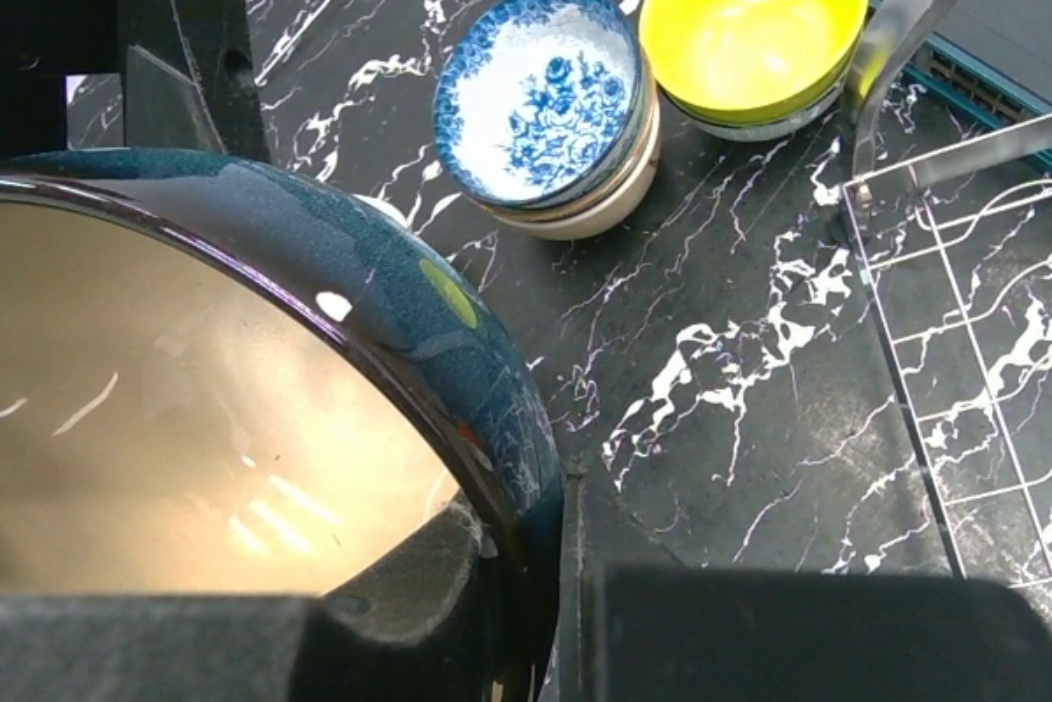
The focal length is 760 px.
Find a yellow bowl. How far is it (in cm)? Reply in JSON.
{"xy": [753, 16], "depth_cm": 41.6}
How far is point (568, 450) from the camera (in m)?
0.44
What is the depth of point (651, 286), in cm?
44.4
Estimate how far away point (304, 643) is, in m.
0.04
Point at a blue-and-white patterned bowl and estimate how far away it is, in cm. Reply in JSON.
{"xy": [540, 78], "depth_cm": 42.7}
